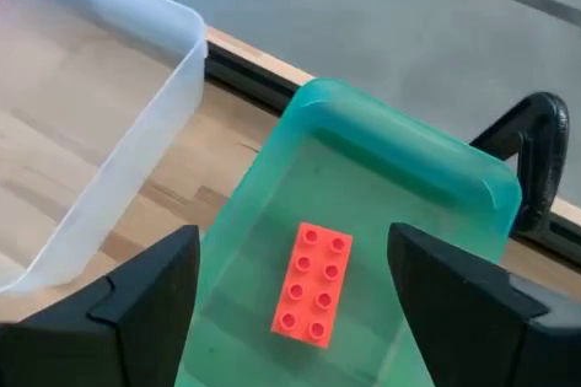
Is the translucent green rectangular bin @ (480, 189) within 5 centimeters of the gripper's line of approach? No.
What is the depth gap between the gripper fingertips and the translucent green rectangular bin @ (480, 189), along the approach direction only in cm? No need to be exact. Approximately 11 centimeters.
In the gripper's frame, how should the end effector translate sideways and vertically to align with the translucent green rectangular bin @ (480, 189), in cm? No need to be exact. Right by 12 centimeters, down by 3 centimeters.
